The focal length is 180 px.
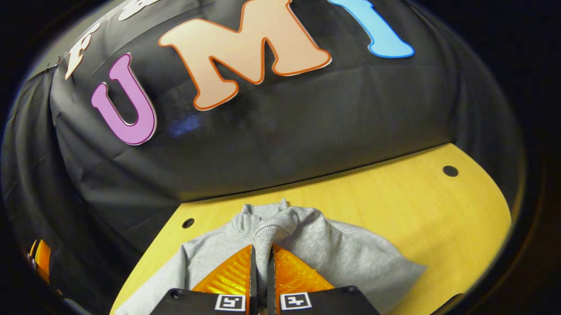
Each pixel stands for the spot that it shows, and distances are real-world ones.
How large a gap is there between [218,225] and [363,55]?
67.9cm

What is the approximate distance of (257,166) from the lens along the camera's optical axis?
504mm

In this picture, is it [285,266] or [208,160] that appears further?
[208,160]

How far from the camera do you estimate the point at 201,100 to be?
1.311 feet

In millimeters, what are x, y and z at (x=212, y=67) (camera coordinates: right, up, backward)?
(-158, 260, -355)

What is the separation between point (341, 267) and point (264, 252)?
9.7 cm

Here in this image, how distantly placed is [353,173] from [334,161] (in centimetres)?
7.6

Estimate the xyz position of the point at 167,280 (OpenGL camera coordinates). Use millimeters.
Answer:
(-257, -323, -241)

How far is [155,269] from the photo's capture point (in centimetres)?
30.4

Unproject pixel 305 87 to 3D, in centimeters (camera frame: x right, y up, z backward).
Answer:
(6.4, 19.6, -39.5)

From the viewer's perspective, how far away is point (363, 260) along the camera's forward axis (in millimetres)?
144

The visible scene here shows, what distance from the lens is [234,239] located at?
0.39m

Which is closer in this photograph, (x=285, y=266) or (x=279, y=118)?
(x=285, y=266)

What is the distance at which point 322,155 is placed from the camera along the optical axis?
47.3 centimetres

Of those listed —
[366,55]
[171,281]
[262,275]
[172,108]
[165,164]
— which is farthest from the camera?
[165,164]

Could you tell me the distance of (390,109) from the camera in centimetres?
39.3

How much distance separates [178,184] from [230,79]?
1.407 ft

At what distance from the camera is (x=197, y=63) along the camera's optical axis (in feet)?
1.13

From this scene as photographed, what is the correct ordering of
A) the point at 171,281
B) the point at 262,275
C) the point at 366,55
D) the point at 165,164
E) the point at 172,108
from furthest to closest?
the point at 165,164 > the point at 172,108 > the point at 366,55 > the point at 171,281 > the point at 262,275

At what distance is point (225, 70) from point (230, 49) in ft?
0.22

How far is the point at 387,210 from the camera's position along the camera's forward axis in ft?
1.06

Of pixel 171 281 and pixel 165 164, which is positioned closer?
pixel 171 281

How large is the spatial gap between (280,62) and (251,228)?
47.4 centimetres
